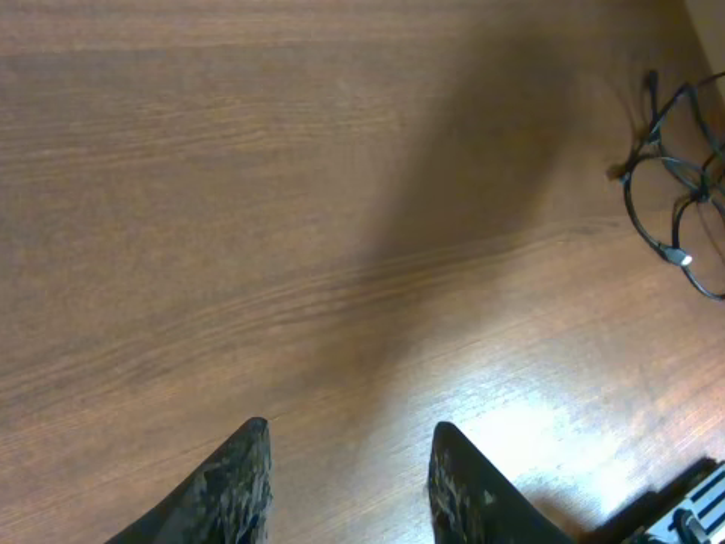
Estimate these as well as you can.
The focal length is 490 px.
farther from lens, the surface at 33,374 or the surface at 719,422	the surface at 719,422
point-to-point distance the surface at 650,523–the surface at 719,422	21 cm
the surface at 17,173 depth	37 cm
real distance the surface at 132,191 to the surface at 17,173	8 cm
deeper of the surface at 132,191 and the surface at 447,108	the surface at 447,108
estimated depth of the surface at 629,121	70 cm
